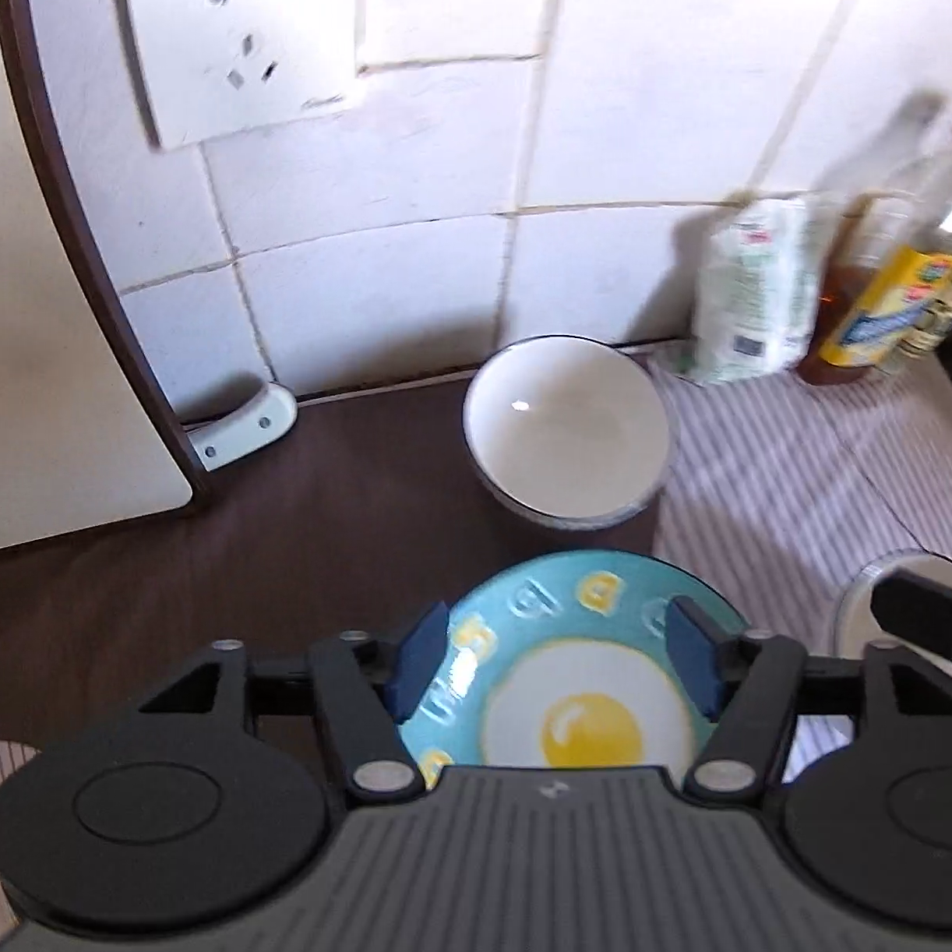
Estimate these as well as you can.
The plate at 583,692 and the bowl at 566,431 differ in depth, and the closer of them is the plate.
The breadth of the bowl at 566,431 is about 4.8 in.
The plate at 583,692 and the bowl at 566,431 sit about 6.5 in from each other.
